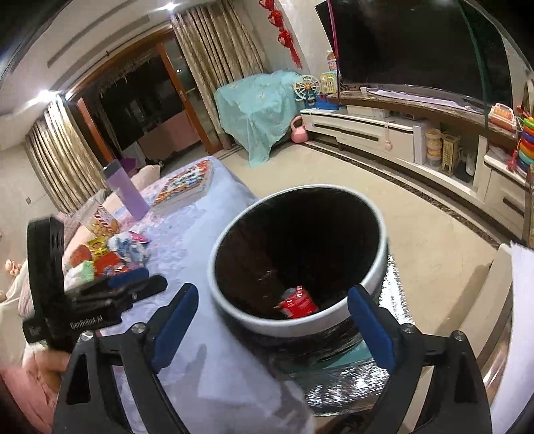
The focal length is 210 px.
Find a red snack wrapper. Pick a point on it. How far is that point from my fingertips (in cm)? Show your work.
Where the fingertips would meet: pixel (273, 285), depth ≈ 12.9 cm
Red snack wrapper: pixel (296, 302), depth ≈ 29.6 cm
Forward = object depth − fingertip depth = 29.6 − 12.9 = 16.7 cm
Right of the fingertips ≈ 3.7 cm
Down from the fingertips ≈ 7.4 cm
Distance = √(forward² + right² + down²) = √(16.7² + 3.7² + 7.4²) = 18.6 cm
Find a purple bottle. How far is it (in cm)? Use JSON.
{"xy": [128, 190], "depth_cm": 47.7}
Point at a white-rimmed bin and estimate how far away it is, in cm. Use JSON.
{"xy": [300, 326], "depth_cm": 14.4}
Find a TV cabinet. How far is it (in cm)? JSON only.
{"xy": [383, 130], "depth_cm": 93.9}
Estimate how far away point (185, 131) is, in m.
3.258
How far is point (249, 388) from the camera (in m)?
0.163
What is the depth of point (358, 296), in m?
0.095
